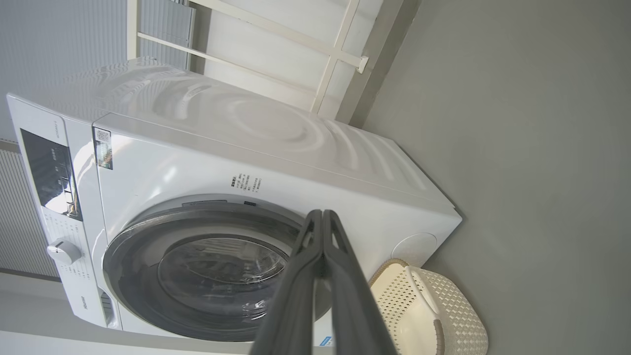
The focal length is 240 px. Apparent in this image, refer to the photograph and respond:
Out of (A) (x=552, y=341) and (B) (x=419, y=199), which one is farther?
(B) (x=419, y=199)

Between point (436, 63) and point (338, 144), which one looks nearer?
point (338, 144)

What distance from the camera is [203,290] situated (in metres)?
0.555

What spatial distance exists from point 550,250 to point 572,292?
60 mm

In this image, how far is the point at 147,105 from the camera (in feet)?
1.311

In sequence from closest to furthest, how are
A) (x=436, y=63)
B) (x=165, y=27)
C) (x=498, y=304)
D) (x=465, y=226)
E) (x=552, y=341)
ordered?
1. (x=552, y=341)
2. (x=498, y=304)
3. (x=465, y=226)
4. (x=436, y=63)
5. (x=165, y=27)

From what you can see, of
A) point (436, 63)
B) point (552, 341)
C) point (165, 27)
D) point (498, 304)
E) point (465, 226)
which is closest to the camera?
point (552, 341)

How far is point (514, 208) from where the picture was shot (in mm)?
410

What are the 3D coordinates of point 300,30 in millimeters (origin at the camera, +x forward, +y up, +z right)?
(996, 604, -62)

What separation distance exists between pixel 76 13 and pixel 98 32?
90 millimetres

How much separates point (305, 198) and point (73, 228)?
0.415m

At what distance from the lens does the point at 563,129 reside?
0.363 metres

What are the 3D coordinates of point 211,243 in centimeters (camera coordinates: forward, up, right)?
(44.8, -12.6, -19.4)

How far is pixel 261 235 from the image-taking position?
1.280ft

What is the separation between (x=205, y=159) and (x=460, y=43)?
693 mm

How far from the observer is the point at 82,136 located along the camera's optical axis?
1.061 feet

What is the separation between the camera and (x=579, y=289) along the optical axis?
29.9 cm

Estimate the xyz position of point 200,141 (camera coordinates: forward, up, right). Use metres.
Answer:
(0.373, 0.054, -0.178)

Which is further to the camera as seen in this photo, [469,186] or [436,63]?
[436,63]

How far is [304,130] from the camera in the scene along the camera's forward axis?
566 millimetres

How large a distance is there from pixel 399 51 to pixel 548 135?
0.693m

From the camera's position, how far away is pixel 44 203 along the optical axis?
1.248 feet

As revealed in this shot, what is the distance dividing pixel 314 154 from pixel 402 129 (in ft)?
1.460
